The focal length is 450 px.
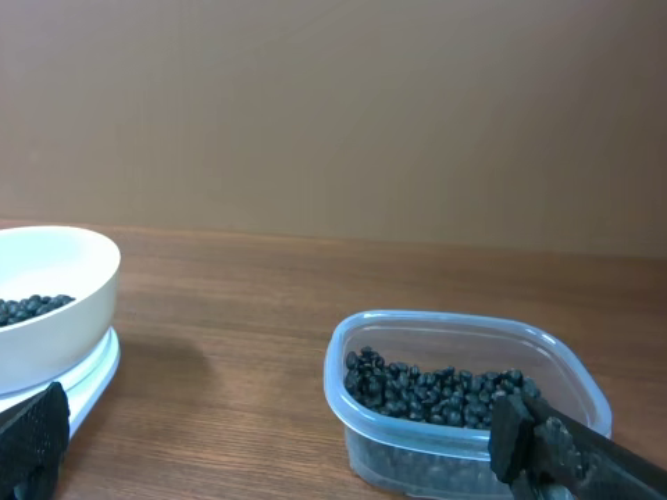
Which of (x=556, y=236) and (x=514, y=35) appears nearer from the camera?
(x=514, y=35)

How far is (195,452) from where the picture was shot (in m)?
0.299

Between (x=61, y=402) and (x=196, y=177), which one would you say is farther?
(x=196, y=177)

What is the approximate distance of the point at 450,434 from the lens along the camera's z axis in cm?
24.0

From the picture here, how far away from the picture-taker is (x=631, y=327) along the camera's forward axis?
18.86 inches

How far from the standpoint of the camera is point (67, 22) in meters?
0.525

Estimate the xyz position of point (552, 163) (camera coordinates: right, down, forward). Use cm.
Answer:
(26.7, -10.7, 58.2)

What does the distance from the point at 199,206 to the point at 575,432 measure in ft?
1.966

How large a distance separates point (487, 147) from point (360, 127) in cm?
15.7

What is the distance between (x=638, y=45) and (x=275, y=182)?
1.435ft

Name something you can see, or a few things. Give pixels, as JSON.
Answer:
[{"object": "clear plastic tub", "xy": [466, 404]}]

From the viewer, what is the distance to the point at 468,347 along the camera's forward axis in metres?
0.343

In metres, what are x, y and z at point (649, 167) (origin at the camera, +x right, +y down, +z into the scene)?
(0.379, -0.100, 0.581)

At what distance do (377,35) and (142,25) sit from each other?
0.283m

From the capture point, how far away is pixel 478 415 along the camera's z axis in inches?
12.10

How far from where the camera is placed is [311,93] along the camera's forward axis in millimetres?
554

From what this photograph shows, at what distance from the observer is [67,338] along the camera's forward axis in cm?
28.0

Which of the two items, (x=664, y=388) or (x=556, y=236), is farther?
(x=556, y=236)
